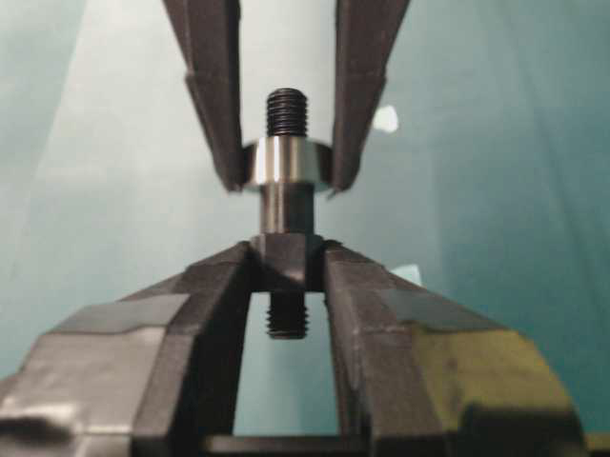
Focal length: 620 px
The threaded stub at (287, 319) is how far from the camera, in m?
=> 0.16 metres or so.
From the camera's point of view, which is nearer: the washer at (283, 162) or the surface at (441, 347)?
=> The surface at (441, 347) is closer to the camera.
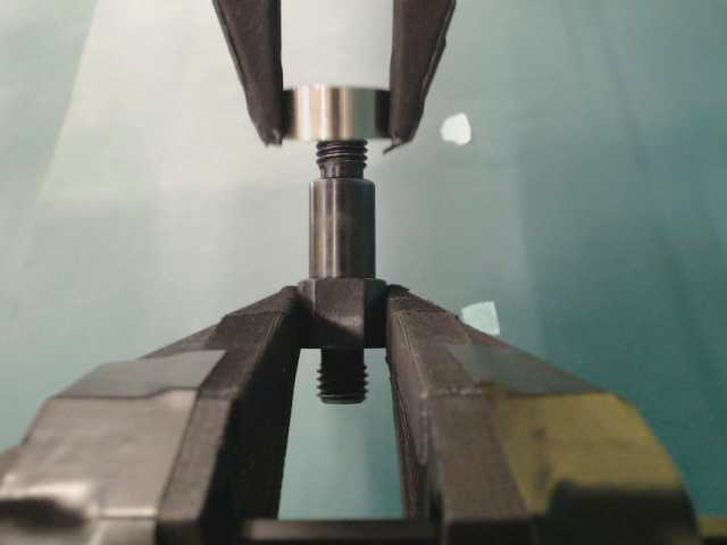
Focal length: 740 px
The surface at (139, 350) is how far from the camera, in m?
=> 0.25 metres or so.
From the camera's point of view, which is nearer: the washer at (332, 114) or the surface at (306, 251)?
=> The washer at (332, 114) is closer to the camera.
